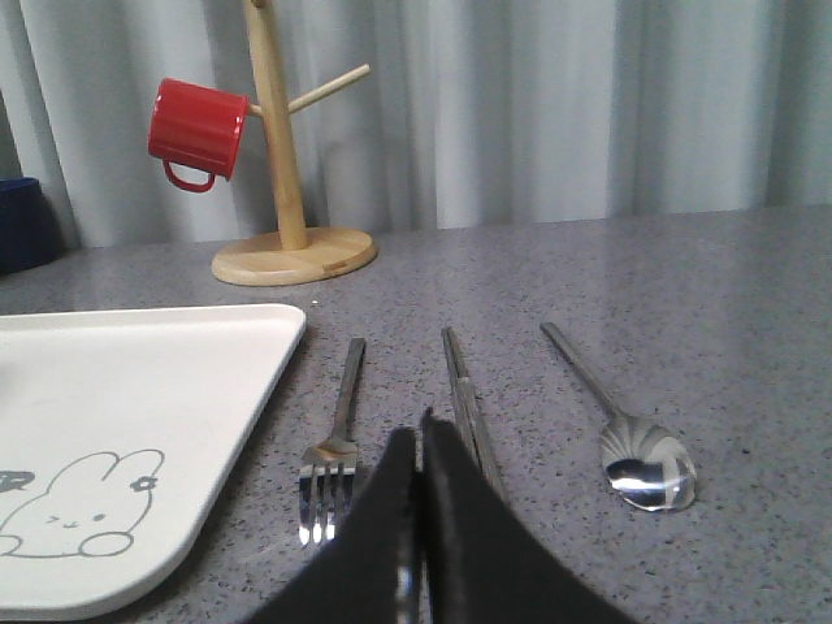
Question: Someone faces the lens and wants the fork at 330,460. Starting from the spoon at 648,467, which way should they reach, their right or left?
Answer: Right

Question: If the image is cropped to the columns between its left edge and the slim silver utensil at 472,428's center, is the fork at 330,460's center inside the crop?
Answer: Yes

